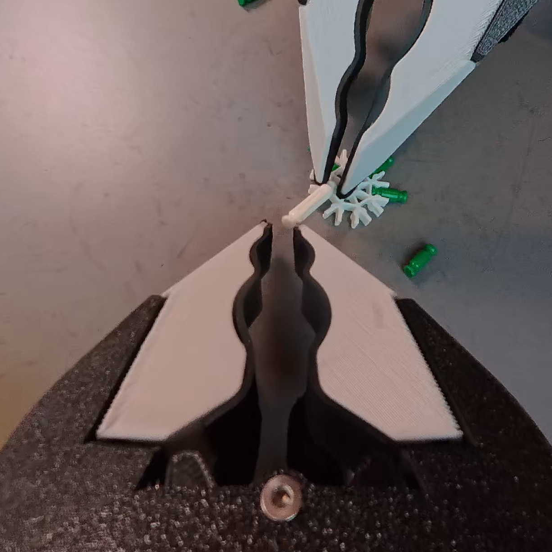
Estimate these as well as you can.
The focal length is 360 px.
farther target (the surface at (318, 399), the rod near (307, 206))	The rod near (307, 206).
the surface at (238, 141) depth	17.4 cm.
more distant: the surface at (219, 384) or the surface at (212, 212)	The surface at (212, 212).
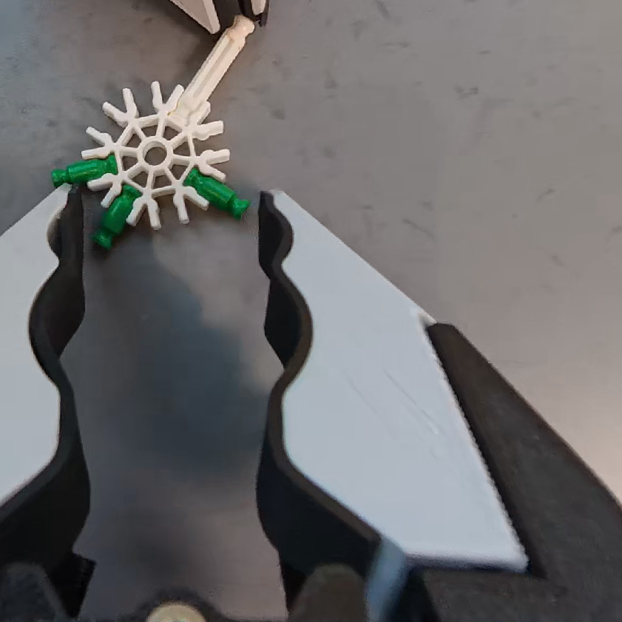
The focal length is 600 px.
farther target (the white connector near (155, 155), the surface at (328, 475))	The white connector near (155, 155).
the surface at (455, 380) depth	9.2 cm.
more distant: the surface at (443, 450) or the surface at (68, 78)	The surface at (68, 78).
